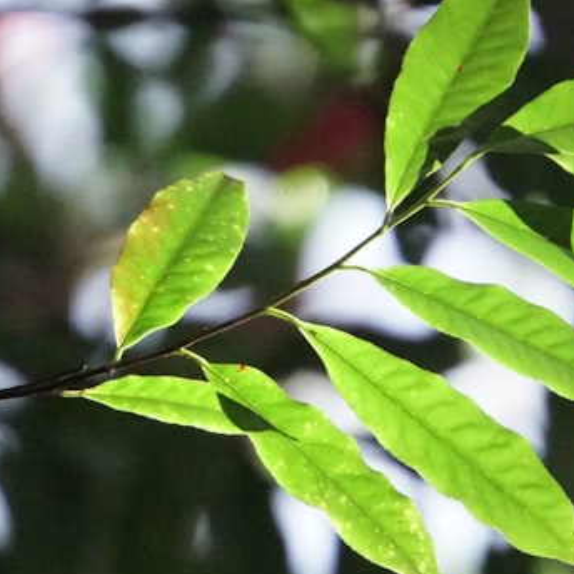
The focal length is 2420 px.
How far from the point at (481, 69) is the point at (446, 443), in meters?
0.089 m

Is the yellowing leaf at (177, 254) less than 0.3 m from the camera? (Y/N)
N

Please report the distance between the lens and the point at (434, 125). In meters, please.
0.569 m

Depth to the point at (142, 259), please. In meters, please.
0.555 m

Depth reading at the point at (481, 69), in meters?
0.569 m

